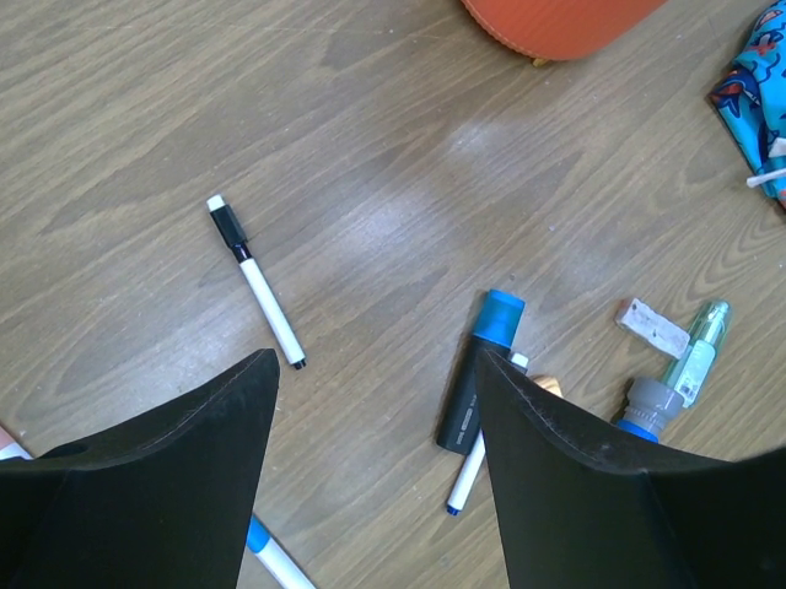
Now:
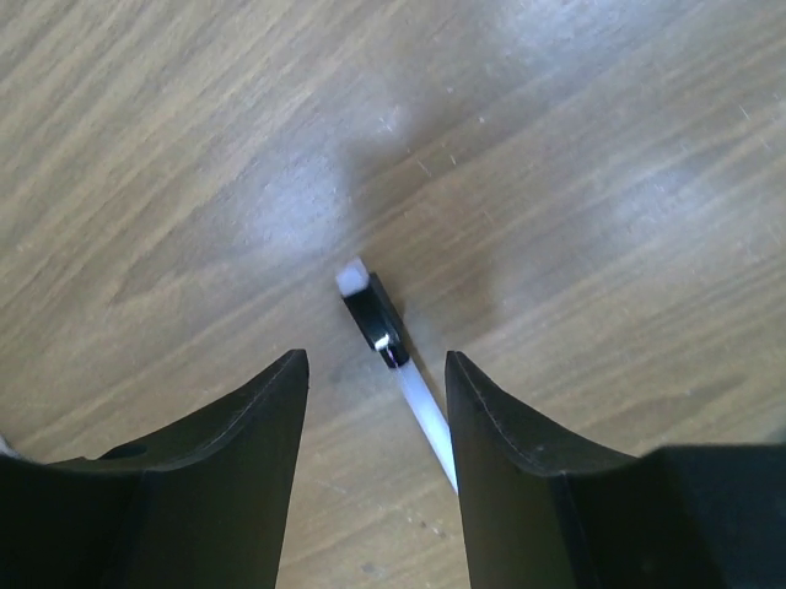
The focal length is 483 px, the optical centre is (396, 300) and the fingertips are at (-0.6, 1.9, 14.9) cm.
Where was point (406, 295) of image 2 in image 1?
[249, 223]
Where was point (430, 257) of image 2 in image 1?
[263, 200]
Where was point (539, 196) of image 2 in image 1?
[320, 167]
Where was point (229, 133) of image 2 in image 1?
[145, 128]
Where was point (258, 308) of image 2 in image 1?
[152, 234]
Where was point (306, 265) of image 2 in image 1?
[187, 206]
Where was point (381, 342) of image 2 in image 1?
[235, 243]
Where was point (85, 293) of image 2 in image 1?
[21, 226]
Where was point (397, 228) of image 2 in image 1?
[243, 183]
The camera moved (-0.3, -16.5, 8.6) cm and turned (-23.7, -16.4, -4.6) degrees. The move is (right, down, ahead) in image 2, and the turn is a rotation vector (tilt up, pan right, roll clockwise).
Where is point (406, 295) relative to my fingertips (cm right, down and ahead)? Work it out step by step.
Same point in image 1: (249, 223)
Lens distortion: small
Corrected for the turn = (249, 223) rotated by (23.7, 16.4, 4.6) degrees = (397, -10)
Shift in y = -10 - 295 = -305 px
Pixels from centre = -10 - 300 = -310 px
Depth = (focal length × move down - pixels from centre × move ahead) / shift = (483 × (-16.5) - (-310) × 8.6) / (-305) = (-7969.5 - (-2666)) / (-305) = -5303.5 / (-305) = 17.4 cm
Right of the camera = (x - centre x) × depth / focal length = (406 - 396) × 17.4 / 483 = 0.4 cm
Down from the camera = (y - centre y) × depth / focal length = (295 - 300) × 17.4 / 483 = -0.2 cm
From the fingertips = (right, down, depth) - fingertips = (0.4, -0.2, 17.4) - (-0.6, 1.9, 14.9) = (1.0, -2.1, 2.5) cm
Between the fingers? no
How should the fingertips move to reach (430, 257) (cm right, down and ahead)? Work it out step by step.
Same point in image 1: (263, 200)
Lens distortion: small
Corrected for the turn = (263, 200) rotated by (23.7, 16.4, 4.6) degrees = (413, -42)
Shift in y = -42 - 257 = -299 px
Pixels from centre = -42 - 300 = -342 px
Depth = (focal length × move down - pixels from centre × move ahead) / shift = (483 × (-16.5) - (-342) × 8.6) / (-299) = (-7969.5 - (-2941.2)) / (-299) = -5028.3 / (-299) = 16.8 cm
Right of the camera = (x - centre x) × depth / focal length = (430 - 396) × 16.8 / 483 = 1.2 cm
Down from the camera = (y - centre y) × depth / focal length = (257 - 300) × 16.8 / 483 = -1.5 cm
From the fingertips = (right, down, depth) - fingertips = (1.2, -1.5, 16.8) - (-0.6, 1.9, 14.9) = (1.8, -3.4, 1.9) cm
Between the fingers? no
